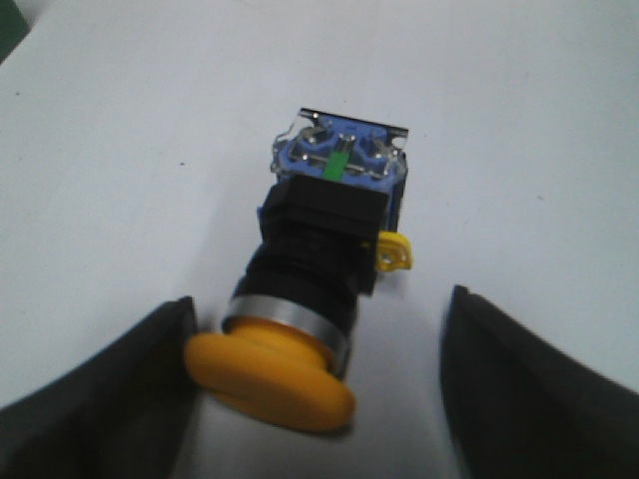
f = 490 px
Operator: Which is nearer to the camera, would you say: the surface at <2, 416> or the surface at <576, 76>? Answer in a sentence.
Robot: The surface at <2, 416> is in front.
Operator: Where along the depth axis is the surface at <31, 278>, counting from the camera? Report lengths in millimetres. Answer in a sentence.
Robot: Its depth is about 148 millimetres.
Operator: Which object has the greater depth, the surface at <546, 449> or the surface at <76, 160>? Answer in a sentence.
Robot: I'd go with the surface at <76, 160>.
Operator: Depth of the surface at <151, 122> from the viewer? Report lengths in millimetres. Tell me briefly.
Robot: Looks like 183 millimetres.
Operator: Tell me the distance from the viewpoint to the surface at <261, 420>. Report lengths in millimetres. Tell me briefly.
Robot: Somewhere near 123 millimetres.
